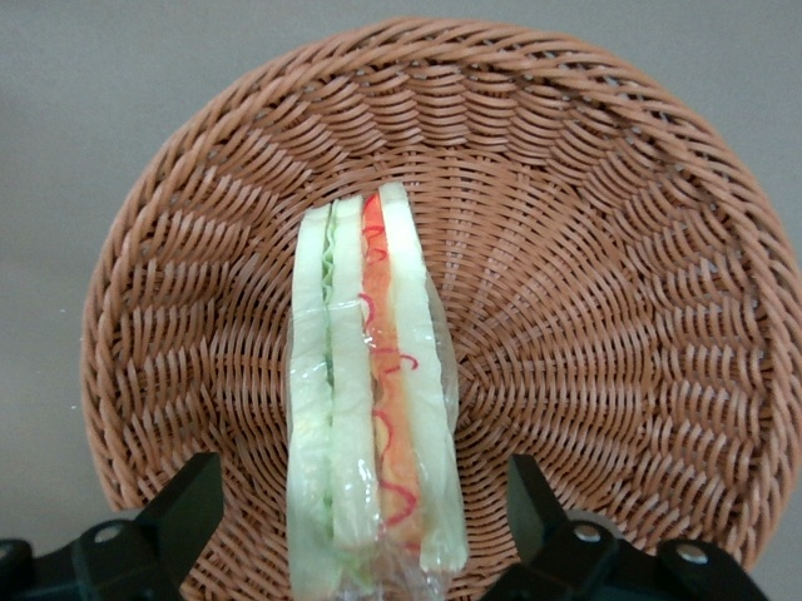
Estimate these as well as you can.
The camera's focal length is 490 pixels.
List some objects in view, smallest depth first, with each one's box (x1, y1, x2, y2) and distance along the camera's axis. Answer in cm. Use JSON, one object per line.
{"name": "wrapped sandwich", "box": [287, 183, 467, 601], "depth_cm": 12.9}
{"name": "brown wicker basket", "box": [83, 19, 802, 600], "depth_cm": 22.4}

